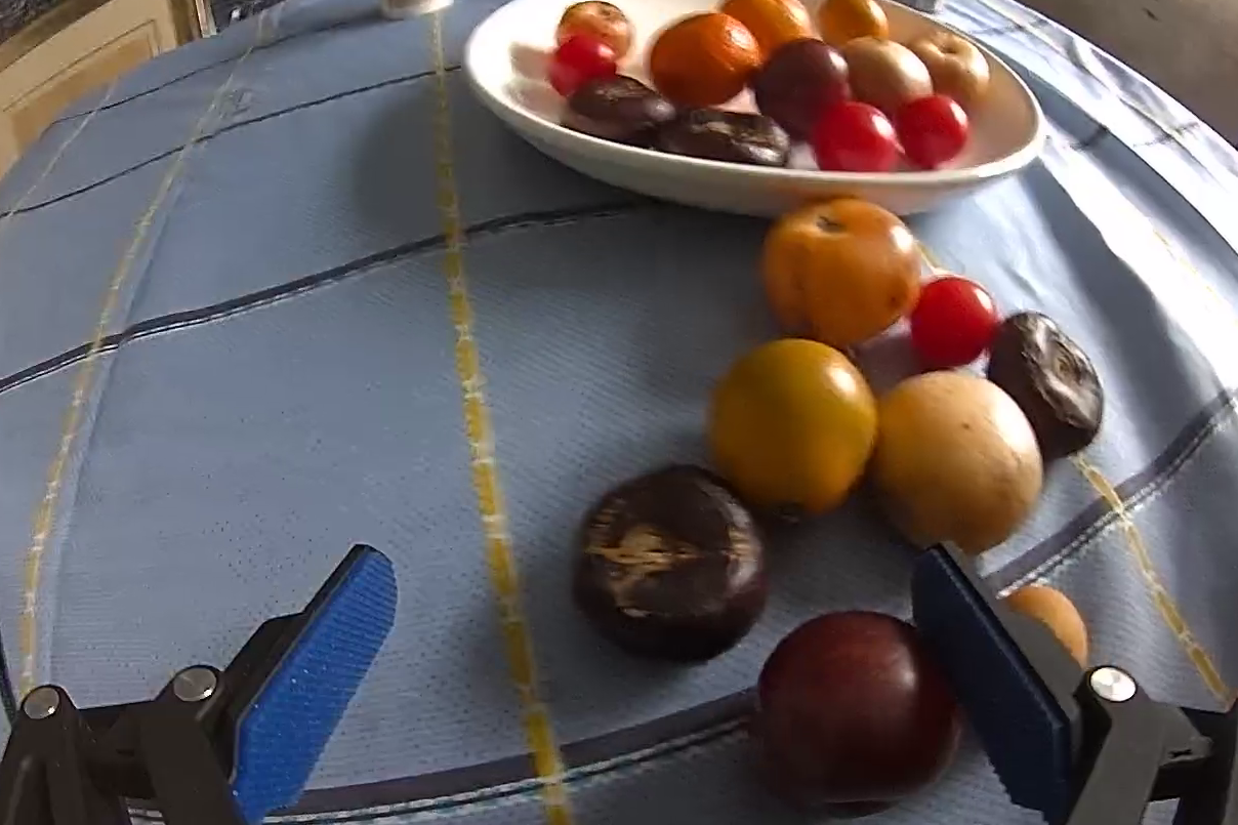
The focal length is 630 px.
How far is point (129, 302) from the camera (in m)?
0.192
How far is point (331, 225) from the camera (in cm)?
21.5
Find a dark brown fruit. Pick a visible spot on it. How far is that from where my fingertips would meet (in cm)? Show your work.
Where the fingertips would meet: at (648, 541), depth ≈ 13.1 cm
Dark brown fruit: at (672, 563), depth ≈ 11.6 cm
Forward = object depth - fingertip depth = 11.6 - 13.1 = -1.5 cm
Right of the fingertips ≈ 0.5 cm
Down from the fingertips ≈ 0.0 cm
Distance = sqrt(forward^2 + right^2 + down^2) = sqrt((-1.5)^2 + 0.5^2 + 0.0^2) = 1.6 cm
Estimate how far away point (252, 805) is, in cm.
5.3
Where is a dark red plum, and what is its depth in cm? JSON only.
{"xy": [853, 710], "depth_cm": 8.5}
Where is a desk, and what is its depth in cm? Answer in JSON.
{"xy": [198, 369], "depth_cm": 17.0}
